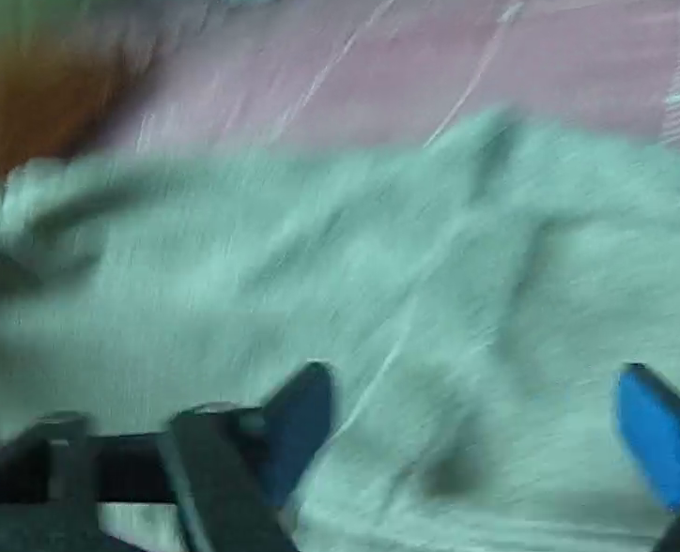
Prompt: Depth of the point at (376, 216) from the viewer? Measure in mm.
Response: The camera sees the point at (376, 216) at a depth of 409 mm.

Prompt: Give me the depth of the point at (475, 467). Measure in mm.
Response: The picture puts the point at (475, 467) at a depth of 253 mm.

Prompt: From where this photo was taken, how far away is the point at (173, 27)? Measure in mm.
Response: The estimated depth of the point at (173, 27) from the camera is 965 mm.

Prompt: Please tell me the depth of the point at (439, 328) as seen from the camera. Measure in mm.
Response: The distance from the camera to the point at (439, 328) is 323 mm.

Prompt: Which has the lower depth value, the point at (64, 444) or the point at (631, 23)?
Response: Comparing the point at (64, 444) with the point at (631, 23), the nearer to the camera is the point at (64, 444).

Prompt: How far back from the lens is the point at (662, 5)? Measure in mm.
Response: Along the camera's viewing axis, the point at (662, 5) is 517 mm out.

